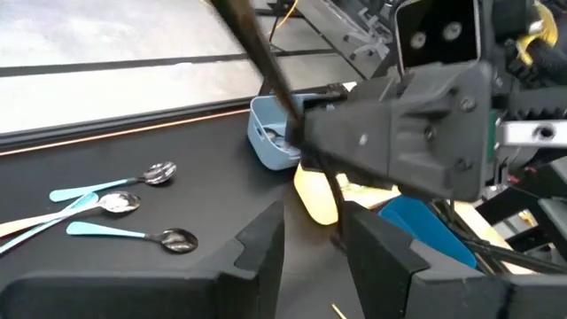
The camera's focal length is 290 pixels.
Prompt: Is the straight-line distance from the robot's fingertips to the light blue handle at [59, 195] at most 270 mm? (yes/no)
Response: no

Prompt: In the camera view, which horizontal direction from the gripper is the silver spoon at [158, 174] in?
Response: left

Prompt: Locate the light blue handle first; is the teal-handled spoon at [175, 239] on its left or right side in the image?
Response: right

